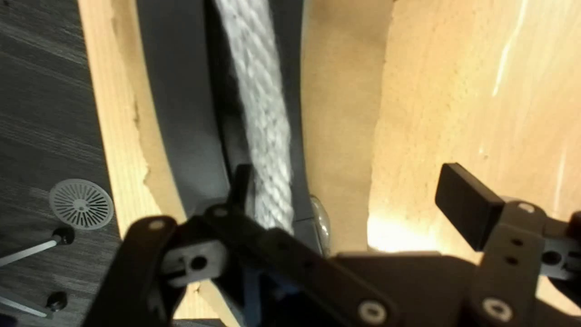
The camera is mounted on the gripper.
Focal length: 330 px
How far into the scene is point 51,177, counting from the camera?
Answer: Depth: 123.6 cm.
How distant is point 33,197 from point 51,177?
Answer: About 12.0 cm apart.
Guess how far point 423,205 is from the lens.
Answer: Estimated at 27.1 cm.
Distance between point 430,309 and point 524,211 please
Answer: It comes to 6.3 cm.
I need to know if point 430,309 is closer than 4 cm to the camera.
Answer: no
